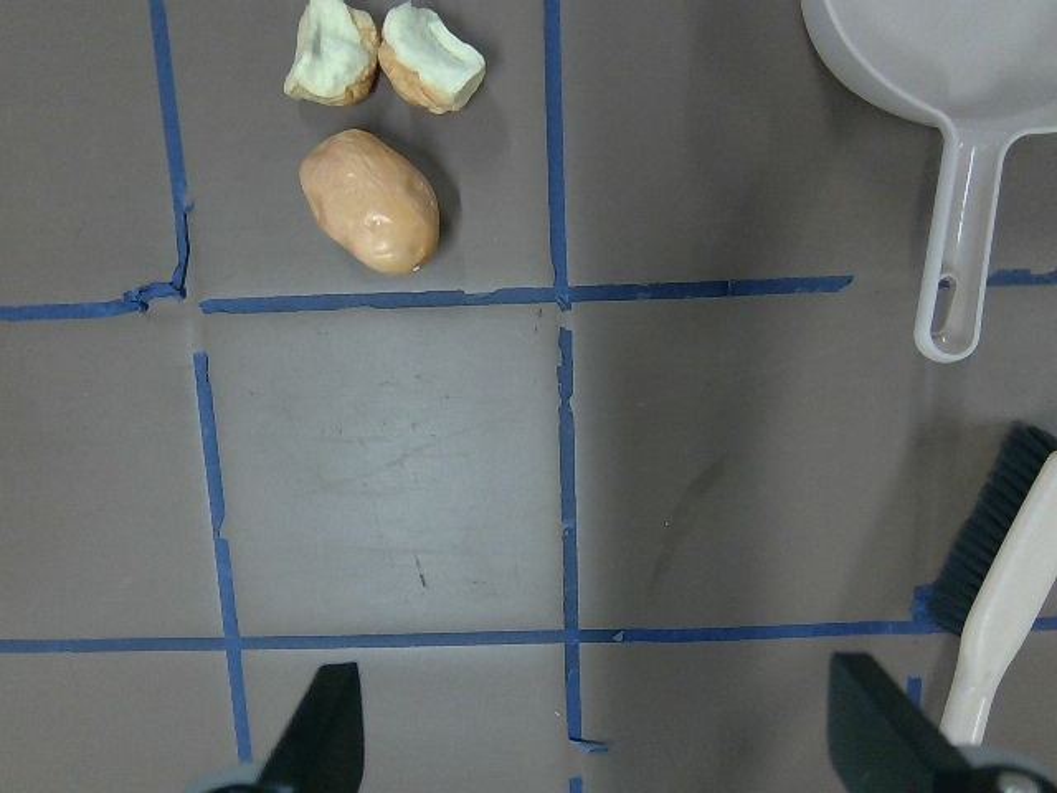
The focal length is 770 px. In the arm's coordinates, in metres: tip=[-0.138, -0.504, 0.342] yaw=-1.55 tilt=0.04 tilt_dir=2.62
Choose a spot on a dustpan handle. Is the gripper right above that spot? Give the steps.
Dustpan handle: at (970, 172)
Spot straight below the gripper: (566, 407)
Error right in the picture ~ 0.217 m
Error up in the picture ~ 0.135 m
Picture right, in the arm's axes = (cos(yaw), sin(yaw)) = (cos(-1.55), sin(-1.55)) = (0.021, -1.000)
Picture up, in the arm's axes = (-sin(yaw), cos(yaw)) = (1.000, 0.021)
Move = error right * picture right + error up * picture up = 0.217 * (0.021, -1.000) + 0.135 * (1.000, 0.021) = (0.140, -0.214) m
Target = tip + move = (-0.138, -0.504) + (0.140, -0.214) = (0.002, -0.718) m
Distance to move = sqrt(0.140**2 + (-0.214)**2) = 0.256 m
Lined up (within 0.02 m)? 0.256 >= 0.02, so no
